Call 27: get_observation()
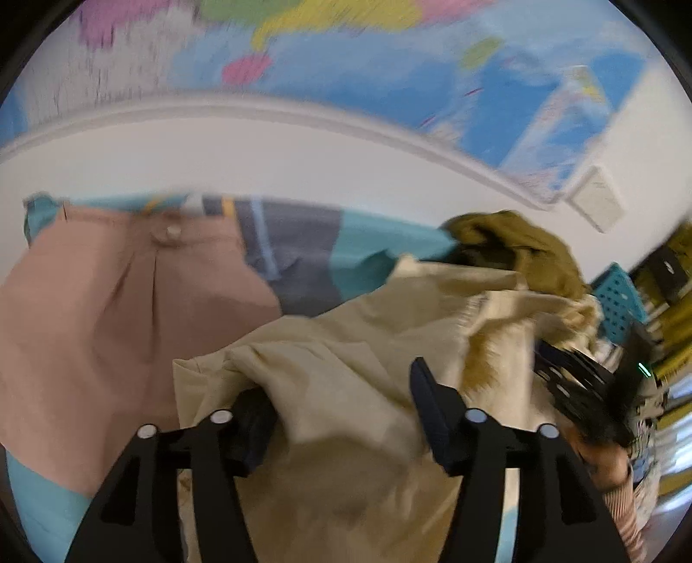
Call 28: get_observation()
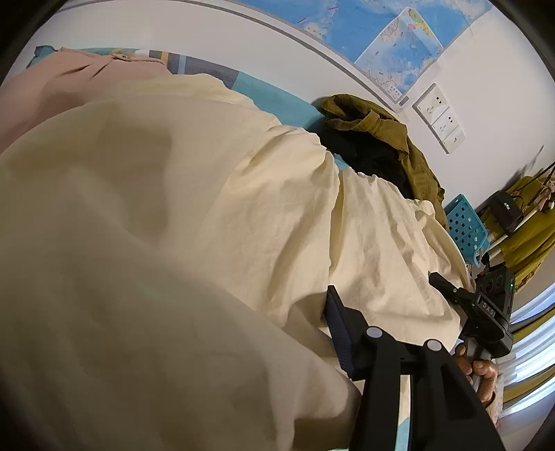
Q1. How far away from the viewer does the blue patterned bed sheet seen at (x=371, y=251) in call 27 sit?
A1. Close to 11.7 in.

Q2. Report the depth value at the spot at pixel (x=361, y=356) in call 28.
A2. 2.6 in.

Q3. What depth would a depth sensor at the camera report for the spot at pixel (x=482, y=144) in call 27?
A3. Its depth is about 8.0 in.

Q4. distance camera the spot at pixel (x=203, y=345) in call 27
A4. Close to 6.4 in.

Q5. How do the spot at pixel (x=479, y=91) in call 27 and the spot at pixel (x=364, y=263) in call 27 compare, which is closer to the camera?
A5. The spot at pixel (x=479, y=91) in call 27, I think.

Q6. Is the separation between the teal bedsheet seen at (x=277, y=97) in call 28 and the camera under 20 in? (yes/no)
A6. yes

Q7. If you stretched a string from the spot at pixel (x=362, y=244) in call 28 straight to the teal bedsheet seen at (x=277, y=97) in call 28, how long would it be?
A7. 11.1 in

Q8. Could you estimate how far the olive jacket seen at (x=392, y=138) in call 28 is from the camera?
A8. It's roughly 10.1 in from the lens.

